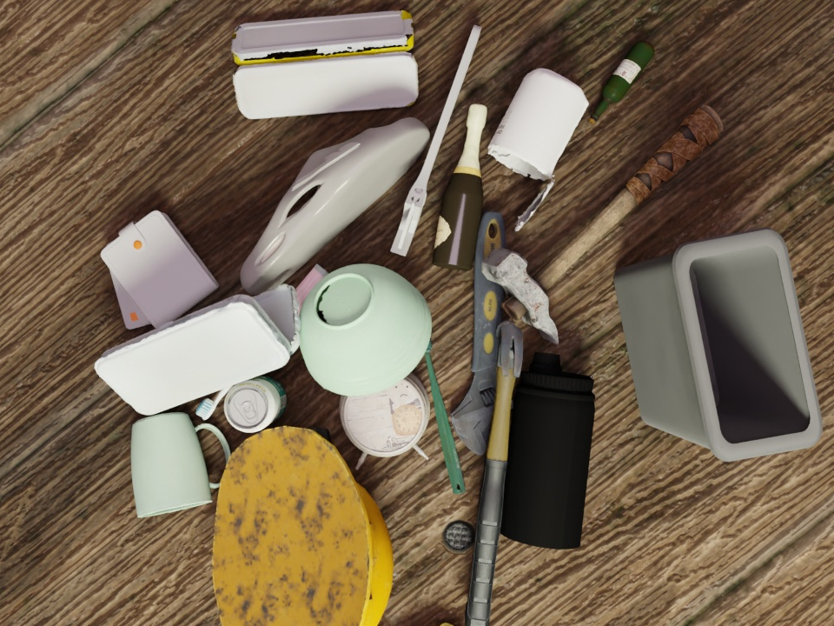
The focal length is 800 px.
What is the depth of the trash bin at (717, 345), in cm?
78.7
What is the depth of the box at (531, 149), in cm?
87.1
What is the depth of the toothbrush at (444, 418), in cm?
90.3
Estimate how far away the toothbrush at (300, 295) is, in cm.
91.2
